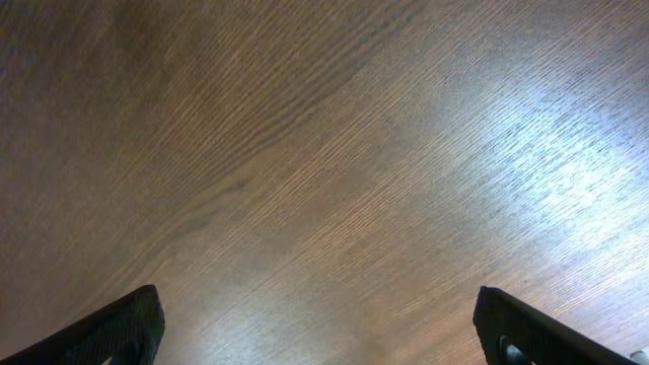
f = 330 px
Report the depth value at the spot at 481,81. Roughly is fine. Its depth is about 9 in.
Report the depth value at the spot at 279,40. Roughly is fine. Its depth is about 8 in.
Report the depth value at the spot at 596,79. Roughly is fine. Its depth is about 8 in.
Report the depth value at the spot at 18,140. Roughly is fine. Its depth is about 10 in.
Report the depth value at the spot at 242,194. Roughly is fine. Its depth is about 10 in.
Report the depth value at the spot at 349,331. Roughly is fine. Its depth is about 12 in.
